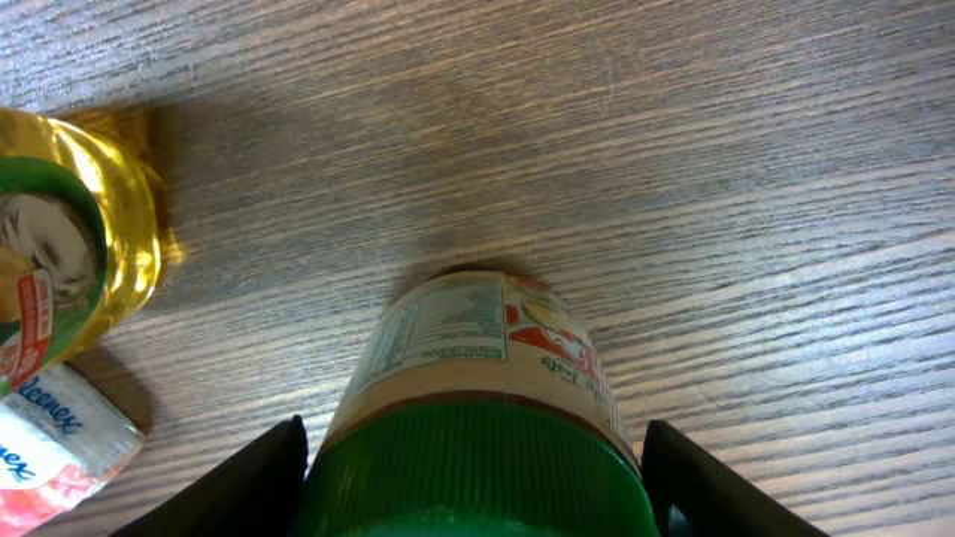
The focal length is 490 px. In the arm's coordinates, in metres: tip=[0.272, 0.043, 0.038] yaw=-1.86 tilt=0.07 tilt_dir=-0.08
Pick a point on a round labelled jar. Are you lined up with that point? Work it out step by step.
Round labelled jar: at (475, 448)
Spot straight below the gripper: (476, 322)
Offset right in the picture ≈ 0.002 m
Offset up in the picture ≈ 0.018 m, after correcting for the viewing angle (in raw pixels, the point is below the landing spot)
Picture right, in the arm's axes = (cos(yaw), sin(yaw)) = (cos(-1.86), sin(-1.86)) = (-0.285, -0.958)
Picture up, in the arm's axes = (-sin(yaw), cos(yaw)) = (0.958, -0.285)
Move = offset right × picture right + offset up × picture up = 0.002 × (-0.285, -0.958) + 0.018 × (0.958, -0.285) = (0.017, -0.007) m
New position = tip + move = (0.272, 0.043) + (0.017, -0.007) = (0.289, 0.036) m
Length of the move = √(0.017² + (-0.007)²) = 0.018 m
Lined up (within 0.02 m)? 0.018 < 0.02, so yes
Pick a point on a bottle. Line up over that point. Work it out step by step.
Bottle: at (81, 263)
Spot straight below the gripper: (476, 322)
Offset right in the picture ≈ -0.090 m
Offset up in the picture ≈ 0.029 m
Picture right, in the arm's axes = (cos(yaw), sin(yaw)) = (cos(-1.86), sin(-1.86)) = (-0.285, -0.958)
Picture up, in the arm's axes = (-sin(yaw), cos(yaw)) = (0.958, -0.285)
Move = offset right × picture right + offset up × picture up = -0.090 × (-0.285, -0.958) + 0.029 × (0.958, -0.285) = (0.053, 0.078) m
New position = tip + move = (0.272, 0.043) + (0.053, 0.078) = (0.325, 0.121) m
Length of the move = √(0.053² + 0.078²) = 0.094 m
Lined up before the move (within 0.02 m)? 0.094 ≥ 0.02, so no
